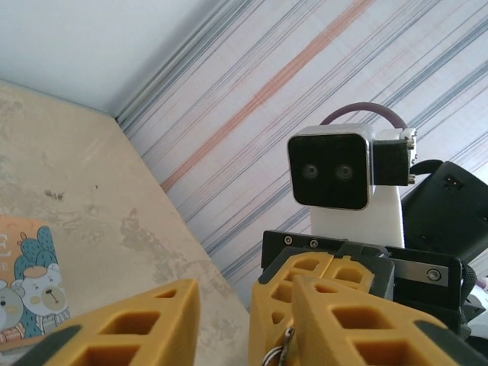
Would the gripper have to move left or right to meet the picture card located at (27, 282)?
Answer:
left
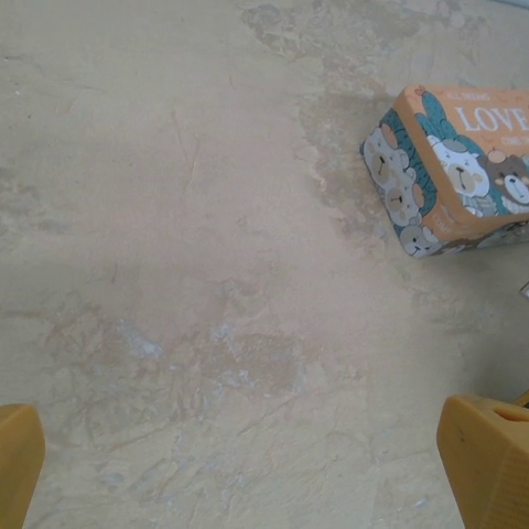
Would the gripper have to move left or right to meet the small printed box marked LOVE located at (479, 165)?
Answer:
right
